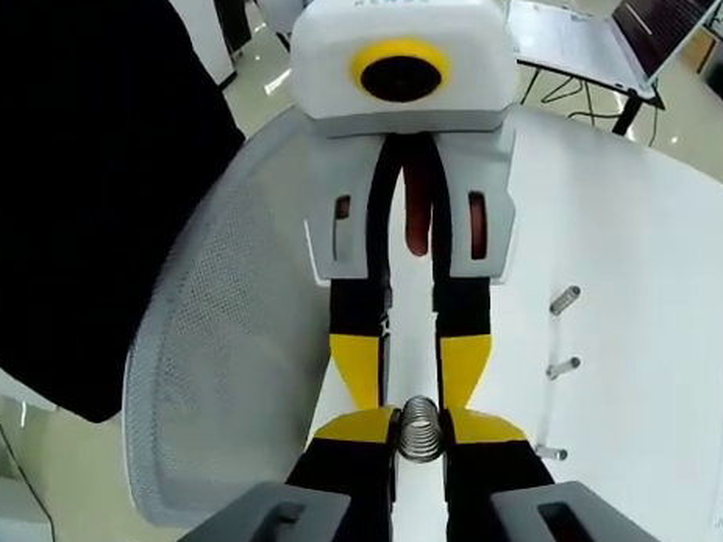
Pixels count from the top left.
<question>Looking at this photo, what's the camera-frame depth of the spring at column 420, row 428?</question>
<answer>0.108 m.</answer>
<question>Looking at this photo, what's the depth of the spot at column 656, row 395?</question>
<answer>0.263 m.</answer>
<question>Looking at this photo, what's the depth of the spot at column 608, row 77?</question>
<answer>0.332 m.</answer>
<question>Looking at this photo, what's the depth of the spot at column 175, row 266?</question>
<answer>0.249 m.</answer>
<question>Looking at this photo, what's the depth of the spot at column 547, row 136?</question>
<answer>0.467 m.</answer>
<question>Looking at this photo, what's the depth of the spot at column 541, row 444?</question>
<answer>0.273 m.</answer>
